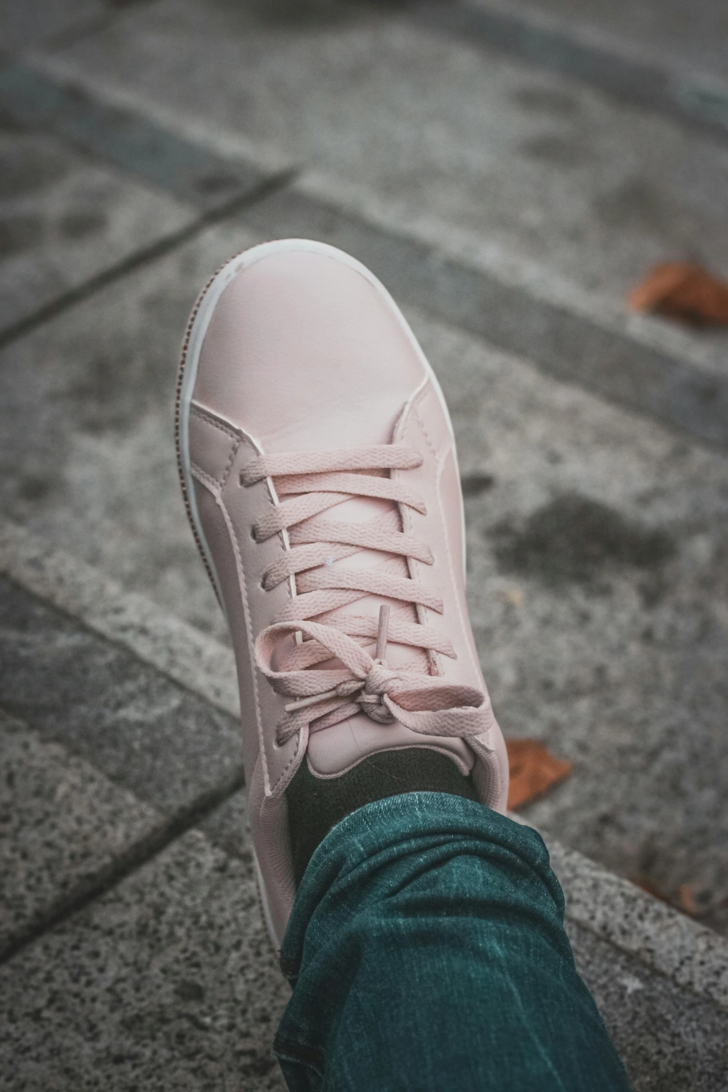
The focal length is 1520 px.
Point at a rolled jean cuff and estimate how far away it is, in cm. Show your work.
Location: (411, 850)
Opposite edges: (300, 884), (547, 850)
Apparent size = √((547 − 300)² + (884 − 850)²) = 249 px
Real size ≈ 8.6 cm
Distance = focal length × real size / apparent size = 1520 × 8.6 / 249 = 52.5 cm
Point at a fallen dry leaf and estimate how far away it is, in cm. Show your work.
Location: (532, 771)
Opposite edges: (519, 807), (541, 744)
Apparent size = √((541 − 519)² + (807 − 744)²) = 67 px
Real size ≈ 3.1 cm
Distance = focal length × real size / apparent size = 1520 × 3.1 / 67 = 70.3 cm
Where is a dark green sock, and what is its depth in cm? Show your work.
Location: (363, 791)
Opposite edges: (288, 821), (452, 760)
Apparent size = √((452 − 288)² + (821 − 760)²) = 175 px
Real size ≈ 6.5 cm
Distance = focal length × real size / apparent size = 1520 × 6.5 / 175 = 56.5 cm
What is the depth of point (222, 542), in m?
0.657
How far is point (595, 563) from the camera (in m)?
0.791
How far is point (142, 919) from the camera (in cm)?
58.6
